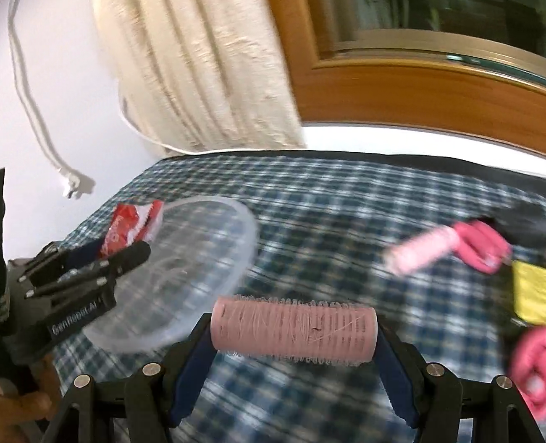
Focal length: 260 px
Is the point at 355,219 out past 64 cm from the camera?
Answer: Nope
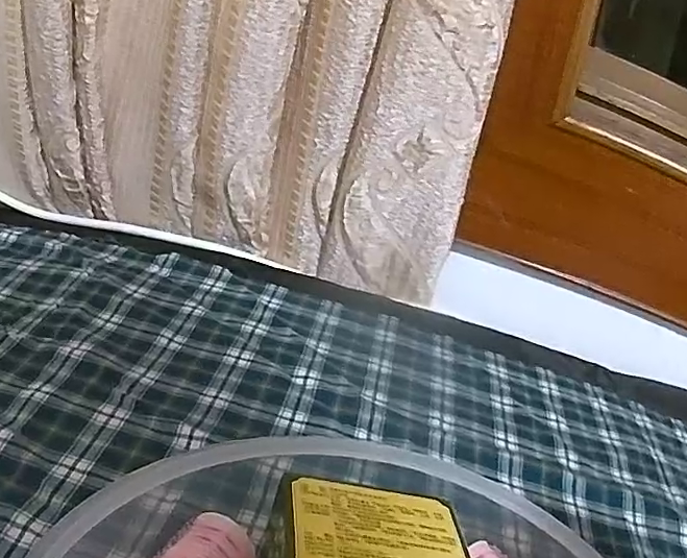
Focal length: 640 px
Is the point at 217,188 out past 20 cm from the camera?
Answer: Yep
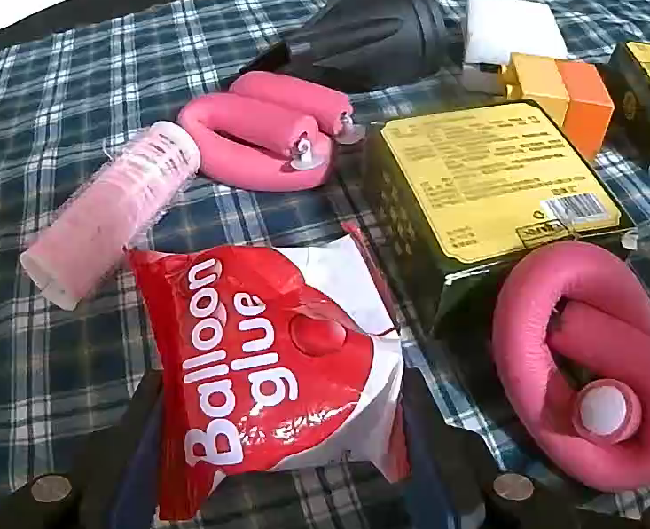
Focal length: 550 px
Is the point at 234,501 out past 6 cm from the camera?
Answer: Yep
